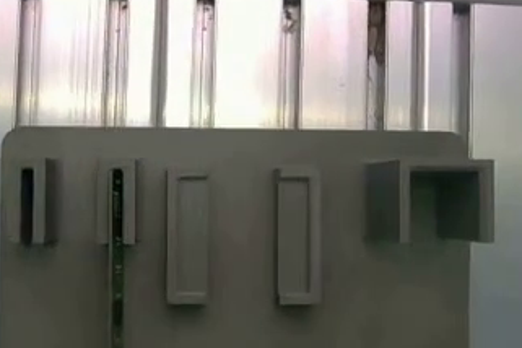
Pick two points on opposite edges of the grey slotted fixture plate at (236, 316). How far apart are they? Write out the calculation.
Real size ≈ 20.5 cm
Edges: (0, 335), (466, 341)
Size in pixels = sqrt((466 - 0)^2 + (341 - 335)^2) = 466 px
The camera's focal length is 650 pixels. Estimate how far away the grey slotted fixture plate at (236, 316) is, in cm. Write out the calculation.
Distance = focal length * real size / size in pixels = 650 * 20.5 / 466 = 28.6 cm
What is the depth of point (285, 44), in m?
0.298
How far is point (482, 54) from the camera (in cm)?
29.8
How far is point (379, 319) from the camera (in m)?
0.283
